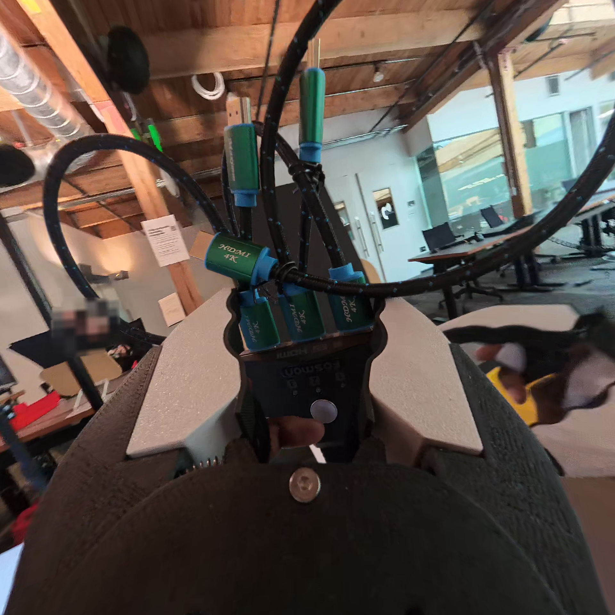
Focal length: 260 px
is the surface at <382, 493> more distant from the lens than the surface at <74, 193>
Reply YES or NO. NO
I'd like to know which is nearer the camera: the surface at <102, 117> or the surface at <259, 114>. The surface at <102, 117>
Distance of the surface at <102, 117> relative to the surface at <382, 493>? 10.8 feet
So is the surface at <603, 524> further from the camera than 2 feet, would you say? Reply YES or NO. NO
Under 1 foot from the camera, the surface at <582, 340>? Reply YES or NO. YES
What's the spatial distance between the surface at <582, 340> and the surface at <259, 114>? 14.4 feet
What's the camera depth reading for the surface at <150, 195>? 7.9 feet
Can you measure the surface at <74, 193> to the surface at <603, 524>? 18.2 feet
